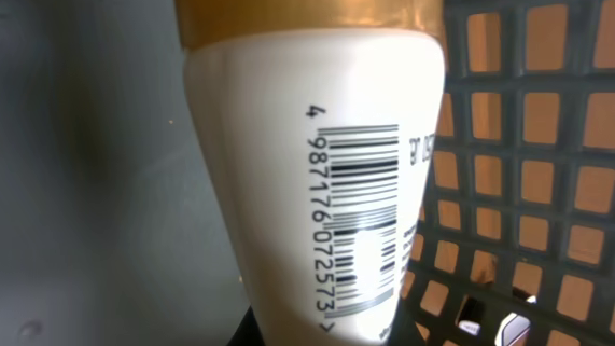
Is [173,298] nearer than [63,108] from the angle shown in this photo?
No

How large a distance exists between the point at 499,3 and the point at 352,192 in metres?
0.122

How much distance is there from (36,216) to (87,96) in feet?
0.154

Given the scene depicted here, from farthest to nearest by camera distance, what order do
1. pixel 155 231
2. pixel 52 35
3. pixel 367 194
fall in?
pixel 155 231 > pixel 52 35 > pixel 367 194

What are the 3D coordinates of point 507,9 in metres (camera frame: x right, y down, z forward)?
(0.079, -0.064, 0.132)

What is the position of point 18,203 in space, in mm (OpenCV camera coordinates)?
(-100, 10, 125)

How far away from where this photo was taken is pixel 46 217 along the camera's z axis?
13.2 cm

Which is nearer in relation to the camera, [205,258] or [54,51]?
[54,51]

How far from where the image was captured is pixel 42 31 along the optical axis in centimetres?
12.0

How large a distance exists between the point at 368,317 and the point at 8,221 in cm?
12.9

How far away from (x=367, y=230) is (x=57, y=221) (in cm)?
12.8

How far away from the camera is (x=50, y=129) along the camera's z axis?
5.01 inches

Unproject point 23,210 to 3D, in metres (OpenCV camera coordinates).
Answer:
(-0.100, 0.013, 0.126)

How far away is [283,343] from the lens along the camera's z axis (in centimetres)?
6.1

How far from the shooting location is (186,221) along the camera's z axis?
17.5cm

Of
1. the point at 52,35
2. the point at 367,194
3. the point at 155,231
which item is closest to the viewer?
the point at 367,194

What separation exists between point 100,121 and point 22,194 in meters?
0.036

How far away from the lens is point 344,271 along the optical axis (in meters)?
0.062

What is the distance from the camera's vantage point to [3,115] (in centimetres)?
11.8

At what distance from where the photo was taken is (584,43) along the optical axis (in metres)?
0.124

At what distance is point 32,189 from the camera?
12.7 cm

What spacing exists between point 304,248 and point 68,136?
11.5 cm

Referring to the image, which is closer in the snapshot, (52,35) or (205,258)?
(52,35)
